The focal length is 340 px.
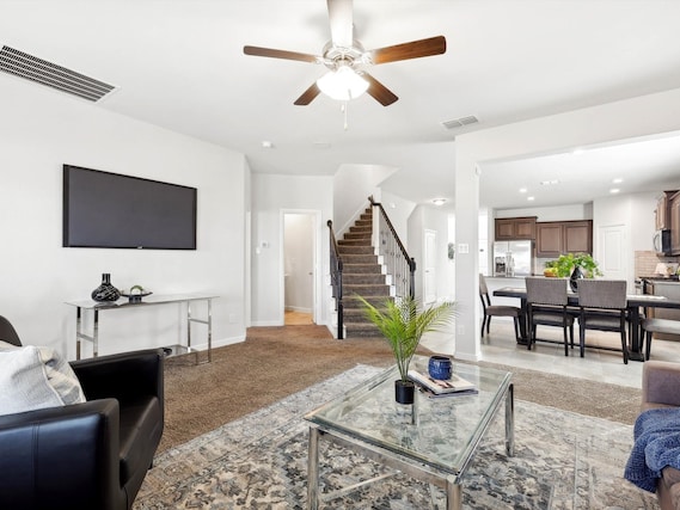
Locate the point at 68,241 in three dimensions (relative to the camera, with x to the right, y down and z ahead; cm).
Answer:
(-258, -13, 313)

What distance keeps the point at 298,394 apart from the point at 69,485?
199 cm

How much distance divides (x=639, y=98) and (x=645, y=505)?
3287mm

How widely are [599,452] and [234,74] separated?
12.0ft

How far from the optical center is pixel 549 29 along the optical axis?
2.29 meters

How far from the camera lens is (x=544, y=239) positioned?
28.5ft

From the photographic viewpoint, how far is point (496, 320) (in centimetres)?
692

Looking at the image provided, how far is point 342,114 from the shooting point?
361 centimetres

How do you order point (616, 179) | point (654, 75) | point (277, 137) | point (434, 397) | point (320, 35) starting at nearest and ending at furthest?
1. point (434, 397)
2. point (320, 35)
3. point (654, 75)
4. point (277, 137)
5. point (616, 179)

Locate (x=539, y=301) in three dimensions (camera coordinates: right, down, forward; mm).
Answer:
(2586, 606, 4569)

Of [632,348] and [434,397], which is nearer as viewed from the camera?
[434,397]

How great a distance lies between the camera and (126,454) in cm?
128

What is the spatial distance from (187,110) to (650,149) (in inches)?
231

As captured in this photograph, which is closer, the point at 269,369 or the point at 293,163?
the point at 269,369

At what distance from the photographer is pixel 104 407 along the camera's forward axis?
3.79ft

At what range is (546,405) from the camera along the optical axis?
282 centimetres

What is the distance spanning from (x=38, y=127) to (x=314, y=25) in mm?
2694

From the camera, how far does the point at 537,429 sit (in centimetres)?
241

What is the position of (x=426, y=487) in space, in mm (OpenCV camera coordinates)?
(433, 1184, 1757)

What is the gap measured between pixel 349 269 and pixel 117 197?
13.4 ft

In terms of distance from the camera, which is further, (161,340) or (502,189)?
(502,189)

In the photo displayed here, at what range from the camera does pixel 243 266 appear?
4.86 meters

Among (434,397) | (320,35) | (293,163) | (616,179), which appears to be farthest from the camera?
(616,179)
